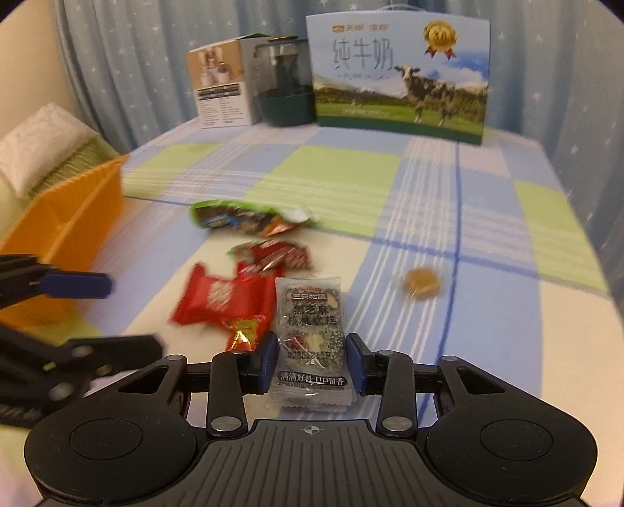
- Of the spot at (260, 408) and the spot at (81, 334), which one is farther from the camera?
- The spot at (81, 334)
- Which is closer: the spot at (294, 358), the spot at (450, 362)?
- The spot at (450, 362)
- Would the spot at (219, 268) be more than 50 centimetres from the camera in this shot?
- No
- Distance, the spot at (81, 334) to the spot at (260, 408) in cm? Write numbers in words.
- Nineteen centimetres
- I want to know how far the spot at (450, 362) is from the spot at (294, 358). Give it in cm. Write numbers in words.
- Seven centimetres
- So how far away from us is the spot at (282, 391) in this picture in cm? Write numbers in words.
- Thirteen centimetres
